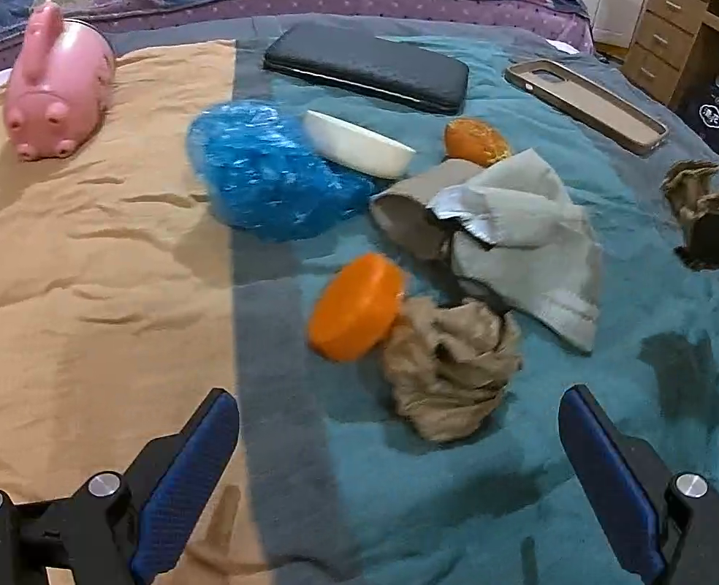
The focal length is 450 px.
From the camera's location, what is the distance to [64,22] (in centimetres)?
20.1

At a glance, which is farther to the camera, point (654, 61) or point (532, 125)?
point (654, 61)

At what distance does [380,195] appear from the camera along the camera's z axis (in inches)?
7.93

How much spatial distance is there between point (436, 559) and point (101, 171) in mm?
249

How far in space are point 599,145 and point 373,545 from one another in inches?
11.93

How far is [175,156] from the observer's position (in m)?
0.24

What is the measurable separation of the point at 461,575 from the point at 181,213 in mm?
193

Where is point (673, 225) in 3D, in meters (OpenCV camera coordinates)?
(0.204, -0.042, 0.241)

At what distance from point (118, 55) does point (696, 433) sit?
1.552 feet

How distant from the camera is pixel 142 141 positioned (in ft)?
0.80

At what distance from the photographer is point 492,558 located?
4.60 inches

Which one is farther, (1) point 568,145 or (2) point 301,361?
(1) point 568,145

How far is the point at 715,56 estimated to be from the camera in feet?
4.57

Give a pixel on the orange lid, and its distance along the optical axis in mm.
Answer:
[356,306], 144 mm

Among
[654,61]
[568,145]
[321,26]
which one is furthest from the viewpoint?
[654,61]

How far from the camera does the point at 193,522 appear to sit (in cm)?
8.4

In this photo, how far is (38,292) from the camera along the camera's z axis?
0.16m

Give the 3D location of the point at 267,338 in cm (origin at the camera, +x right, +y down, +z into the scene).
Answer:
(-3.5, 1.7, 16.7)
